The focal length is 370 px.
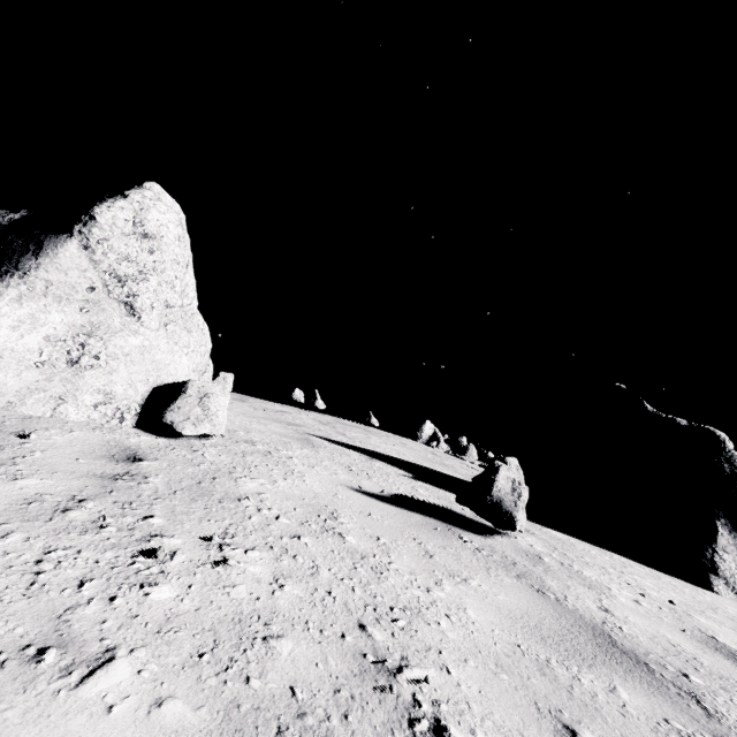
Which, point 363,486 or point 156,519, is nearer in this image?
point 156,519

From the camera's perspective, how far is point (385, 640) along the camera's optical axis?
4.66 feet

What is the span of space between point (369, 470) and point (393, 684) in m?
3.73

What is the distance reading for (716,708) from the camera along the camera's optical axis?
164 cm

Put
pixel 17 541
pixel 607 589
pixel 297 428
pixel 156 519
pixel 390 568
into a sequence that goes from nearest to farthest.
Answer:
pixel 17 541 < pixel 156 519 < pixel 390 568 < pixel 607 589 < pixel 297 428

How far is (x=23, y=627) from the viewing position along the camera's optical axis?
100cm

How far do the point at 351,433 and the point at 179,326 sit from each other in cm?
603

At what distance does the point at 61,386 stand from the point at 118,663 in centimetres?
286

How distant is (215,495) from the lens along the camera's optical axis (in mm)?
2354

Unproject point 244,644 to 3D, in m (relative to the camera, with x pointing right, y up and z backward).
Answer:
(-0.40, -0.88, -1.18)

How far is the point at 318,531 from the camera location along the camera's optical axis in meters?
2.30

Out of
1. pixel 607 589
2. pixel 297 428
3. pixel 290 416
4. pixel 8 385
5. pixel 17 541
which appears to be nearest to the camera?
pixel 17 541

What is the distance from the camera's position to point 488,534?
11.6 ft

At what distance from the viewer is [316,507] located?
108 inches

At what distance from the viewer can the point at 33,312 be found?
298cm

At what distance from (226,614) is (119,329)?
9.82 ft

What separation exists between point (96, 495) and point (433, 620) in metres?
1.76

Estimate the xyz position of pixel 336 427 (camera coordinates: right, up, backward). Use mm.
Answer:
(-838, -1569, -9750)

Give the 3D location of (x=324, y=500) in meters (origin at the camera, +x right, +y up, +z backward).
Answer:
(-0.36, -1.06, -2.97)

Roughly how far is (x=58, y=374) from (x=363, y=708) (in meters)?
3.37

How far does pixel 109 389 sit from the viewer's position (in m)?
3.27

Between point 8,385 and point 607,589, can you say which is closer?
point 8,385

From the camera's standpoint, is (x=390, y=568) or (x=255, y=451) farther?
(x=255, y=451)
